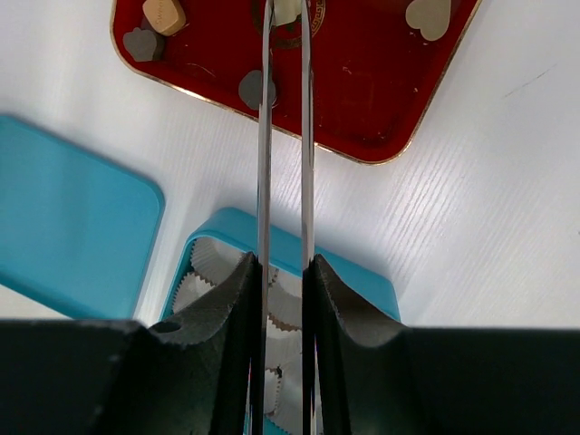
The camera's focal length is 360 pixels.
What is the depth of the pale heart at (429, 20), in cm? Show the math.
Real size: about 2.8 cm
Opposite edges: (406, 20), (449, 20)
Apparent size = 449 - 406 = 43 px
Depth = focal length * real size / apparent size = 360 * 2.8 / 43 = 23.4 cm
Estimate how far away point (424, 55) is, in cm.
25.2
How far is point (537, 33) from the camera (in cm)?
23.9
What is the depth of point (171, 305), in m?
0.325
